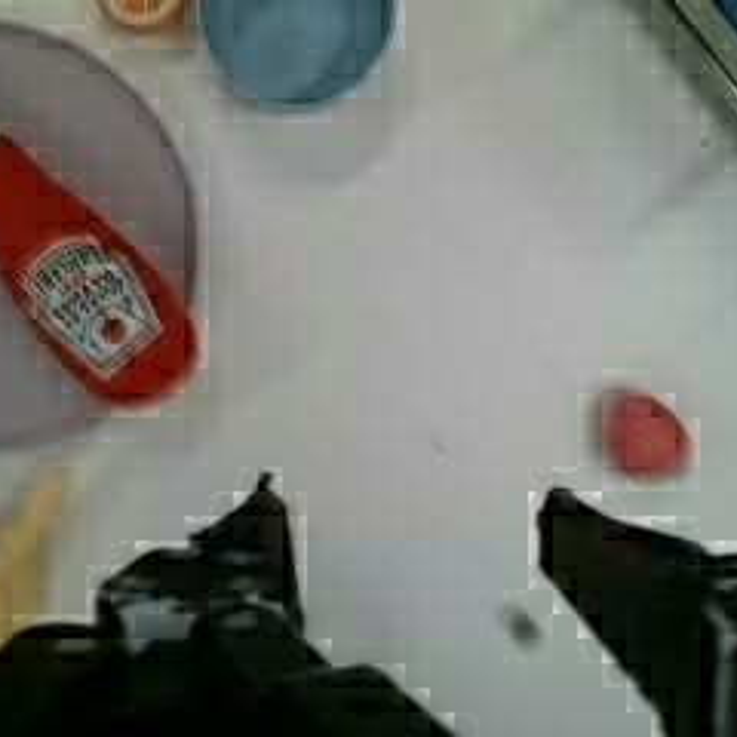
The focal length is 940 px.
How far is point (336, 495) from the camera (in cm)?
55.9
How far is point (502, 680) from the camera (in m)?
0.553
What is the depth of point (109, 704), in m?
0.097
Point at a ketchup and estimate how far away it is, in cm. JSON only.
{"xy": [105, 311], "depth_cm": 48.6}
